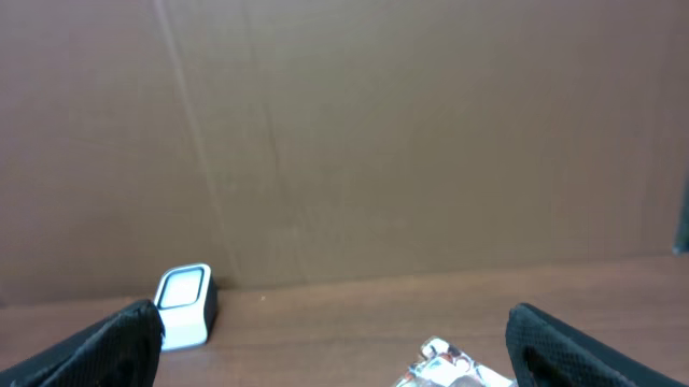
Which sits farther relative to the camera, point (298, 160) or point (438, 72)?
point (298, 160)

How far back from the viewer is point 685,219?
0.58 metres

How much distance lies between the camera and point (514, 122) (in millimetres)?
553

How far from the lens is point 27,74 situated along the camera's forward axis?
0.62 meters

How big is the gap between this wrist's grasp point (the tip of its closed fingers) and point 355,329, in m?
0.49

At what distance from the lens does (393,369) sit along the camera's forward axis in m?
0.47

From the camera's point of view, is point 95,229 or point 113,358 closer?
point 113,358

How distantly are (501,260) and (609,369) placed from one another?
63.7cm

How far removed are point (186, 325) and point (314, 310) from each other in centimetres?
21.1

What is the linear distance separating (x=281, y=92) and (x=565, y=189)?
1.647ft

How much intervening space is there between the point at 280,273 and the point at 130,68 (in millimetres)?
457

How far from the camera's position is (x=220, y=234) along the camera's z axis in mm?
688

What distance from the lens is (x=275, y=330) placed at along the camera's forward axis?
1.910 feet

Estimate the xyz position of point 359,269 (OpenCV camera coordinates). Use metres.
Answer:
(0.034, 0.150, 0.678)

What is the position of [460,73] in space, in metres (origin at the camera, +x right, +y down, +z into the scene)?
(0.183, -0.182, 0.535)

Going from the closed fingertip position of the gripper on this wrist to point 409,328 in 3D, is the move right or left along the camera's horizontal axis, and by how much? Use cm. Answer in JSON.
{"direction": "right", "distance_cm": 10.6}

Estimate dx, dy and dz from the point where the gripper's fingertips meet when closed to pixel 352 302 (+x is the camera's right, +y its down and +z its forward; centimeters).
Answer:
(2.0, 16.2, 52.6)

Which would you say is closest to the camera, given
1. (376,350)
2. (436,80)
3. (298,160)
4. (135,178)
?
(376,350)

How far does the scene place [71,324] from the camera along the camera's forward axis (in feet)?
2.30

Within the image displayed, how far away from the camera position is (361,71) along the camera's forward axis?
0.55 meters

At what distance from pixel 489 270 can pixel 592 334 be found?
0.640ft

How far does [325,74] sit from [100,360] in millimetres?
535

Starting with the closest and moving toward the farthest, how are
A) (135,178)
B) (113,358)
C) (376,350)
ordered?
(113,358)
(376,350)
(135,178)

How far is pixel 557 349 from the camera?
0.07m

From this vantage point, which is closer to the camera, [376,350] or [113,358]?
[113,358]

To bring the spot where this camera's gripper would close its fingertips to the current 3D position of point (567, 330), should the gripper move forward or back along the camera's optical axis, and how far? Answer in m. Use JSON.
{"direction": "back", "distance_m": 0.021}

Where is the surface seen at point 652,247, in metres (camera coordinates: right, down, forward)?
(0.541, 0.097, 0.601)
